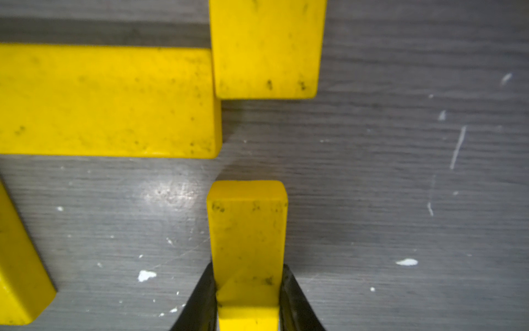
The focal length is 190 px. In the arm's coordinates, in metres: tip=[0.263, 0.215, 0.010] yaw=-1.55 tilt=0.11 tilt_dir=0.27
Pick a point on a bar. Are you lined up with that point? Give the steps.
Bar: pixel (246, 229)
Where the gripper would land: (258, 272)
Gap right in the picture ≈ -0.004 m
Gap up in the picture ≈ 0.036 m
Picture right, in the arm's axes = (cos(yaw), sin(yaw)) = (cos(-1.55), sin(-1.55)) = (0.021, -1.000)
Picture up, in the arm's axes = (-sin(yaw), cos(yaw)) = (1.000, 0.021)
Move = gap right * picture right + gap up * picture up = -0.004 * (0.021, -1.000) + 0.036 * (1.000, 0.021) = (0.036, 0.005) m
New position = tip + move = (0.263, 0.215) + (0.036, 0.005) = (0.299, 0.220) m
Length of the move = sqrt(0.036^2 + 0.005^2) = 0.036 m
Lined up (within 0.02 m)? 0.036 >= 0.02, so no
